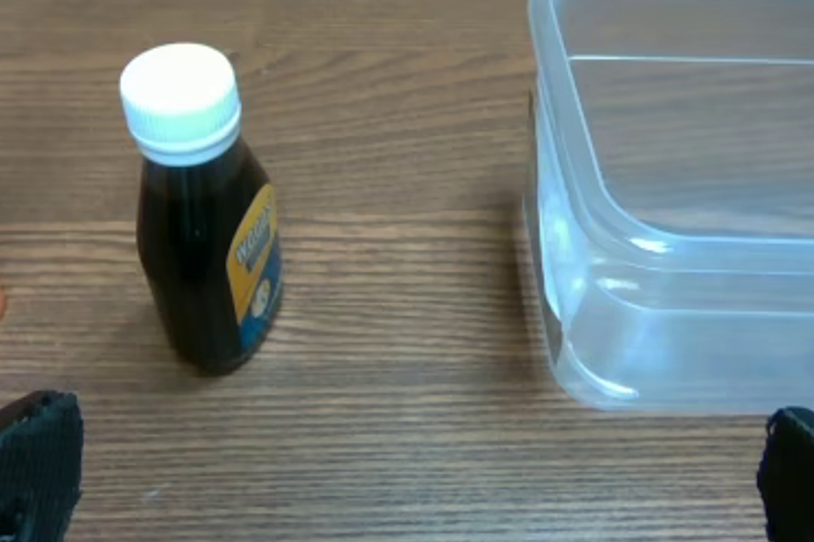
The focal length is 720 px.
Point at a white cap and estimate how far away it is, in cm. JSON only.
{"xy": [176, 80], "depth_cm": 18.5}
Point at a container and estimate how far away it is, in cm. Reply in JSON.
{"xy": [779, 260], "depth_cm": 17.2}
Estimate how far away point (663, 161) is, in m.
0.302
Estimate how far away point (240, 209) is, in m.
0.208
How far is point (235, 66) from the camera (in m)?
0.377
